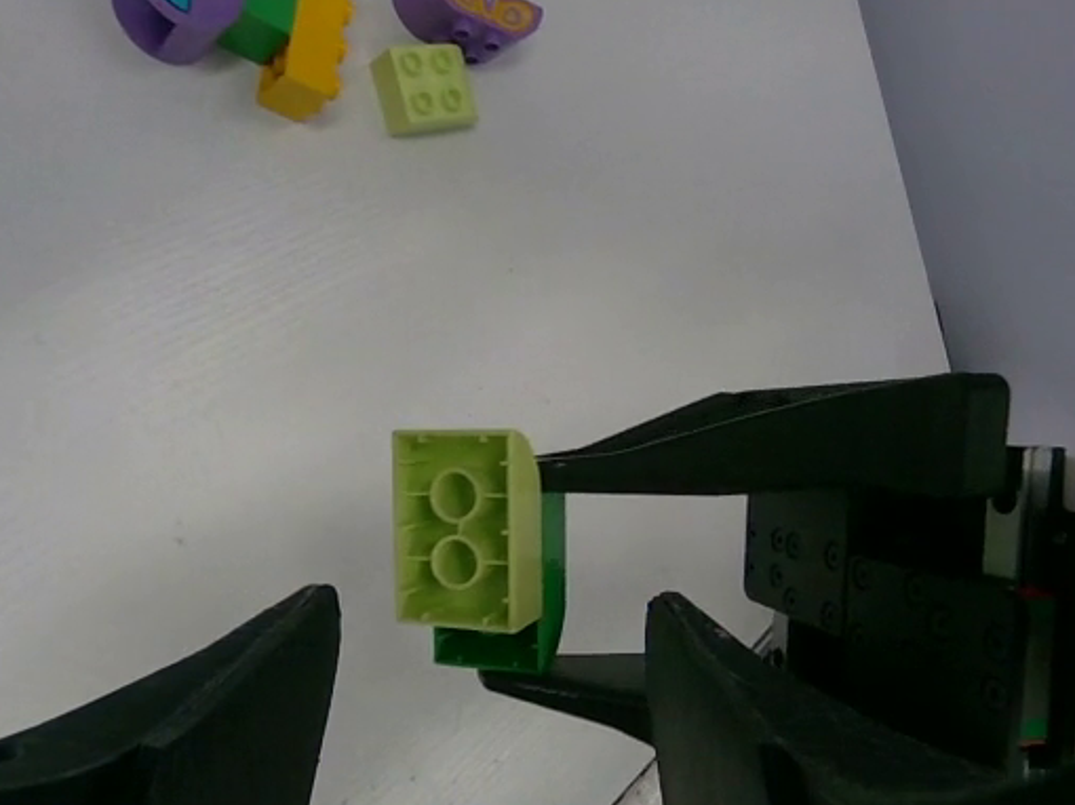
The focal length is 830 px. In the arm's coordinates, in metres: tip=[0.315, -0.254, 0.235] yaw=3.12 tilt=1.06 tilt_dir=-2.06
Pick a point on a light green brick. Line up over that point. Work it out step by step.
Light green brick: pixel (466, 487)
Where the gripper would land: (159, 559)
Error right in the picture ≈ 0.024 m
Error up in the picture ≈ 0.024 m
Picture right, in the arm's axes = (cos(yaw), sin(yaw)) = (cos(3.12), sin(3.12)) = (-1.000, 0.022)
Picture up, in the arm's axes = (-sin(yaw), cos(yaw)) = (-0.022, -1.000)
Move = error right × picture right + error up × picture up = 0.024 × (-1.000, 0.022) + 0.024 × (-0.022, -1.000) = (-0.025, -0.023) m
Target = tip + move = (0.315, -0.254) + (-0.025, -0.023) = (0.290, -0.277) m
Length of the move = √((-0.025)² + (-0.023)²) = 0.034 m
Lined up to begin with (within 0.02 m)? 0.034 ≥ 0.02, so no
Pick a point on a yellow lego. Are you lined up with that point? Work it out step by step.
Yellow lego: pixel (298, 83)
Where the gripper would land: (159, 559)
Error right in the picture ≈ 0.038 m
Error up in the picture ≈ 0.181 m
Picture right, in the arm's axes = (cos(yaw), sin(yaw)) = (cos(3.12), sin(3.12)) = (-1.000, 0.022)
Picture up, in the arm's axes = (-sin(yaw), cos(yaw)) = (-0.022, -1.000)
Move = error right × picture right + error up × picture up = 0.038 × (-1.000, 0.022) + 0.181 × (-0.022, -1.000) = (-0.042, -0.180) m
Target = tip + move = (0.315, -0.254) + (-0.042, -0.180) = (0.273, -0.434) m
Length of the move = √((-0.042)² + (-0.180)²) = 0.185 m
Lined up (within 0.02 m)? 0.185 ≥ 0.02, so no
